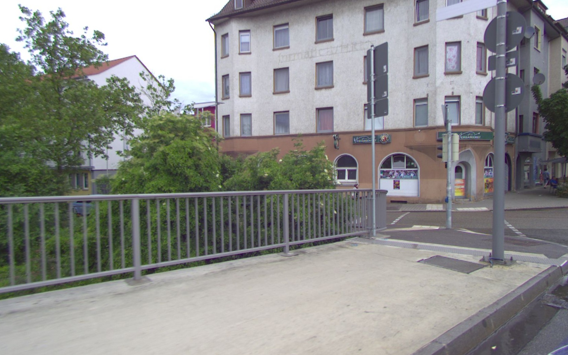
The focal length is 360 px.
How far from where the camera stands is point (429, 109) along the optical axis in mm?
23390

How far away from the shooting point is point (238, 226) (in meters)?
13.2

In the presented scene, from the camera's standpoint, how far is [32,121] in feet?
62.0

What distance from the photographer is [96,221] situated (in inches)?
458

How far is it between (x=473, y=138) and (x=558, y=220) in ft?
30.7

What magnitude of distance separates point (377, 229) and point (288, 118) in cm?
1867

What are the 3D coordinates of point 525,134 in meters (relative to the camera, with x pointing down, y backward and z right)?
(-3.16, -27.87, 18.25)

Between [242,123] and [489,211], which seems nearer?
[489,211]

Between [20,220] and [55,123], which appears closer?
[20,220]

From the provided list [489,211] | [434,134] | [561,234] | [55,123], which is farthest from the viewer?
[434,134]

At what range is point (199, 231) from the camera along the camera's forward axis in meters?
11.5

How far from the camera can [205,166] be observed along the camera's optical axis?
11800 mm

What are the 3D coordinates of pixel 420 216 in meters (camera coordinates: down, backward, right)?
(1.63, -15.85, 5.92)

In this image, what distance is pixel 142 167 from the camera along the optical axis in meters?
11.0

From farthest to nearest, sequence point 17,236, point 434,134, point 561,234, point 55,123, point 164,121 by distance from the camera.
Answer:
point 434,134 > point 55,123 > point 17,236 > point 164,121 > point 561,234

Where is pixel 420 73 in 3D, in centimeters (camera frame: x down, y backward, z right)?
(-648, -2361, 885)

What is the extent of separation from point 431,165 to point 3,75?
25.8 metres

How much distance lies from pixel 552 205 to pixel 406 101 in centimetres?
949

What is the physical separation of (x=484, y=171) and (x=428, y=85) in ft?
20.5

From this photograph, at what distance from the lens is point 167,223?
10.6m

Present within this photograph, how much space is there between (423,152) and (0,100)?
90.8 ft

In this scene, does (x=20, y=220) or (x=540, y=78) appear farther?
(x=540, y=78)

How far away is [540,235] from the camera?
370 inches
